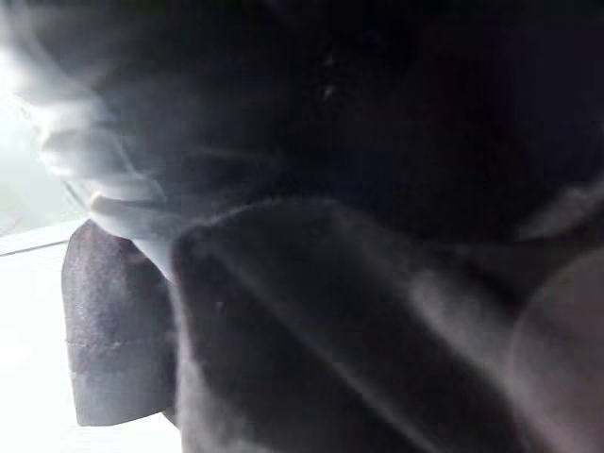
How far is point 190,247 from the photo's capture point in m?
0.058

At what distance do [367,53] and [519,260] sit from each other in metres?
0.059

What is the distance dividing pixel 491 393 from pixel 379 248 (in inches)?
1.35

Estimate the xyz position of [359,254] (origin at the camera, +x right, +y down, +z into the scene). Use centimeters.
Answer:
(1.4, 0.4, 6.0)

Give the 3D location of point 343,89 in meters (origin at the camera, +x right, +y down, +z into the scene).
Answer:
(0.012, -0.037, 0.071)

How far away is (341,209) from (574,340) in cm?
8.9

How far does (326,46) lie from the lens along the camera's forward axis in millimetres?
65

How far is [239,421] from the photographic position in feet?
0.159

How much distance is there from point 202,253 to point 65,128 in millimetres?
41

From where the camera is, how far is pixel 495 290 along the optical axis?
58 millimetres

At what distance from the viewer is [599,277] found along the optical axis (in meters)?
0.093

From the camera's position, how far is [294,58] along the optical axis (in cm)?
6.2

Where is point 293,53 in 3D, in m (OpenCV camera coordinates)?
(0.000, -0.040, 0.062)

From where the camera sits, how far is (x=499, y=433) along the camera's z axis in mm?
53

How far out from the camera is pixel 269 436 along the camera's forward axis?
47mm

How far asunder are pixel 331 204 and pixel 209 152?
1.16 inches

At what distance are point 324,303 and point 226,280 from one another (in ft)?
0.064

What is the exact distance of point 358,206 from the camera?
74 mm
